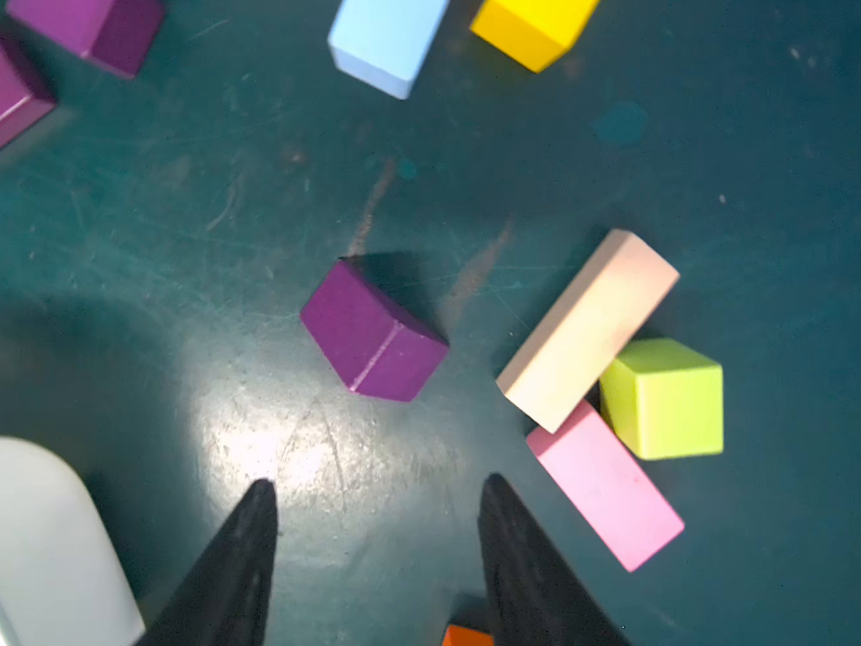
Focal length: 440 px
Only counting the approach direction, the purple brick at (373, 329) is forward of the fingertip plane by 6.5 cm.
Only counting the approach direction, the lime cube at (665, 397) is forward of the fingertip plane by 5.5 cm.
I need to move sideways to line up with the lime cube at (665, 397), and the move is 10.2 cm right.
